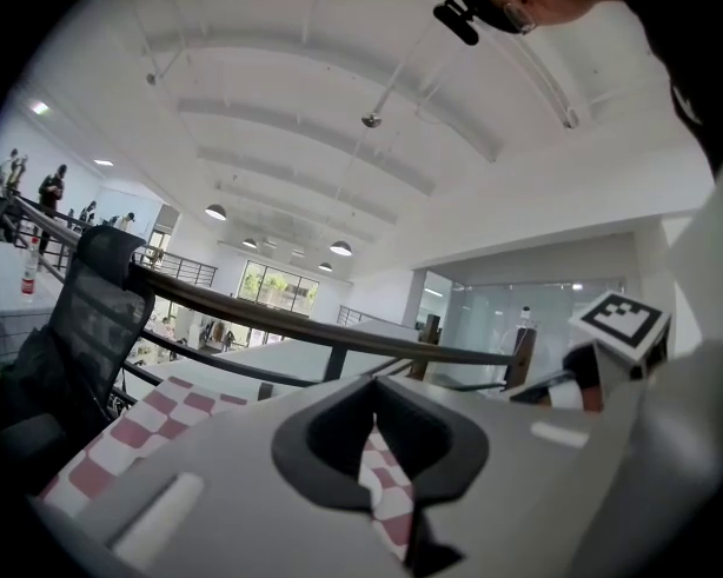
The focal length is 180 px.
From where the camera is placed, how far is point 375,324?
89.47 inches

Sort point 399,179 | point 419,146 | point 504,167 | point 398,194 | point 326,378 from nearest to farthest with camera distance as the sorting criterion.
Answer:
point 326,378 → point 504,167 → point 419,146 → point 399,179 → point 398,194

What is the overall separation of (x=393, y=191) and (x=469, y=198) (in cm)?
162.2

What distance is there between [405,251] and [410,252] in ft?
0.60

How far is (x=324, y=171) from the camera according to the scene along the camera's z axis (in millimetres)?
3190

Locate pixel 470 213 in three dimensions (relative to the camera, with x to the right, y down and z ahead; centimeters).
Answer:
(149.4, -104.6, 210.3)

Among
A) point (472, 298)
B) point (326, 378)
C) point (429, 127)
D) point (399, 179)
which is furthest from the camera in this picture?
point (472, 298)

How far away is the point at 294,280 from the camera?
202.38 inches

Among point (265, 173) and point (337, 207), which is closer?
point (265, 173)

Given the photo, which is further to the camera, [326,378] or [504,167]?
[504,167]

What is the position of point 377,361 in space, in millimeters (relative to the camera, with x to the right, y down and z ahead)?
(214, 1005, 2332)

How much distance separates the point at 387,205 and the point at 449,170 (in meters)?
1.61

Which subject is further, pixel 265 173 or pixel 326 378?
pixel 265 173

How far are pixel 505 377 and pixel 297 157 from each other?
4452mm

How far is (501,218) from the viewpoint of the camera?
64.02 inches

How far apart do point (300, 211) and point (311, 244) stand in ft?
3.87

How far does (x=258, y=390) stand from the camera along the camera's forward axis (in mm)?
1602

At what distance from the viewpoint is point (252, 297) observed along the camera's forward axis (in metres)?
4.74

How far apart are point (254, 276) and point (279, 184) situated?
8.774 ft

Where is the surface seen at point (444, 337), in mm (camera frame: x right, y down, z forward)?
(1958, 1151, 3889)

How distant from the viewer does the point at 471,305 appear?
389.2cm

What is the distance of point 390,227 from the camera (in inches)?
174.36

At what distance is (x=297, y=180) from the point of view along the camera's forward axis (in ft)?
11.16
